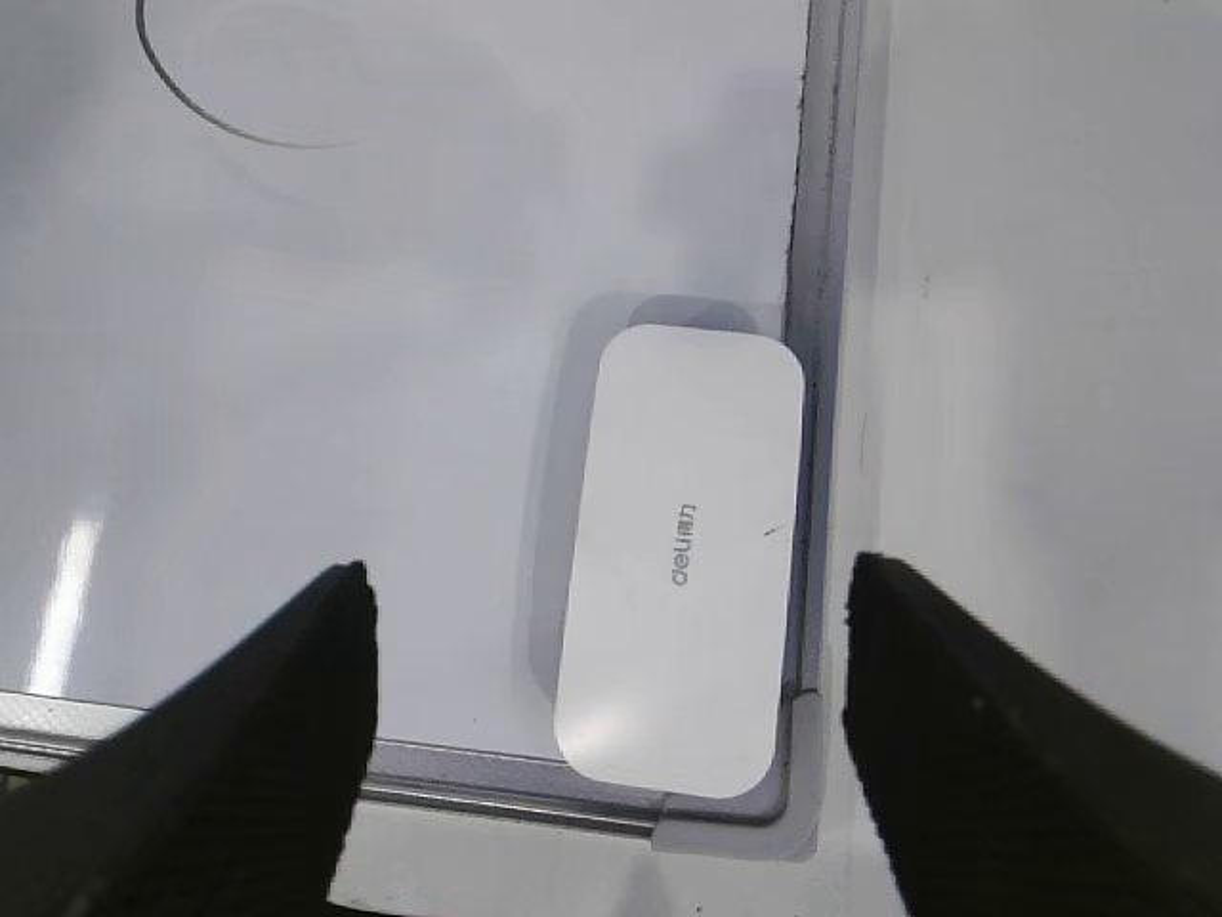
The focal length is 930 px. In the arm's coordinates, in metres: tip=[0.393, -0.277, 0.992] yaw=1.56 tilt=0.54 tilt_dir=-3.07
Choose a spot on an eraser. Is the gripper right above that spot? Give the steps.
Eraser: pixel (682, 558)
Where the gripper would land: (620, 572)
Error right in the picture ≈ 0.017 m
Error up in the picture ≈ 0.003 m
Picture right, in the arm's axes = (cos(yaw), sin(yaw)) = (cos(1.56), sin(1.56)) = (0.011, 1.000)
Picture up, in the arm's axes = (-sin(yaw), cos(yaw)) = (-1.000, 0.011)
Move = error right × picture right + error up × picture up = 0.017 × (0.011, 1.000) + 0.003 × (-1.000, 0.011) = (-0.003, 0.017) m
New position = tip + move = (0.393, -0.277) + (-0.003, 0.017) = (0.390, -0.260) m
Length of the move = √((-0.003)² + 0.017²) = 0.017 m
Lined up (within 0.02 m)? 0.017 < 0.02, so yes
